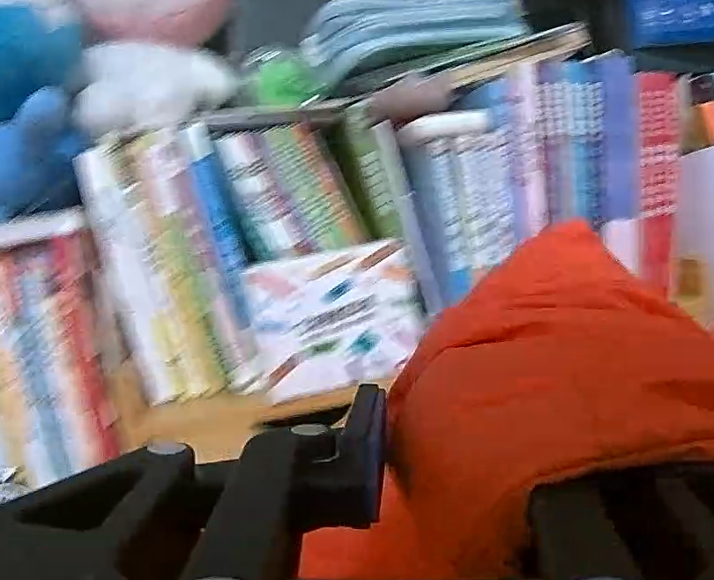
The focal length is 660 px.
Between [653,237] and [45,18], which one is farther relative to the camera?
[653,237]

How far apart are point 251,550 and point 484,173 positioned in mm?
462

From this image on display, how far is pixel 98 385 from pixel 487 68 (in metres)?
0.409

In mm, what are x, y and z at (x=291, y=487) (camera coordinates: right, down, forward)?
(-9, 27, 88)

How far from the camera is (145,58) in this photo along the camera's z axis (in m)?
0.525

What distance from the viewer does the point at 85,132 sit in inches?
19.64

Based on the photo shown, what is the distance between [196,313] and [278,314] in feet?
0.302

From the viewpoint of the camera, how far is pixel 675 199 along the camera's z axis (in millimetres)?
553

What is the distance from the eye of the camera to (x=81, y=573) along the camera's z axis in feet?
0.205

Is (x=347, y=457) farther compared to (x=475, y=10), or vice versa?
(x=475, y=10)

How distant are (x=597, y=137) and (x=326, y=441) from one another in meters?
0.516

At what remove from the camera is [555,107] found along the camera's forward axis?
0.534 meters

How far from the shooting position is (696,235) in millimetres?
536

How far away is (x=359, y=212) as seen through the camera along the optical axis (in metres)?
0.541

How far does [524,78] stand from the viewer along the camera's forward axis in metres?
0.524

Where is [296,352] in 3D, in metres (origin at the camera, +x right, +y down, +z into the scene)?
(-0.042, 0.043, 0.456)

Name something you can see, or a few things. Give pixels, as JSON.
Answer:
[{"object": "orange garment", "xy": [636, 368]}]

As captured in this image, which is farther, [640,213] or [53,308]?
[640,213]
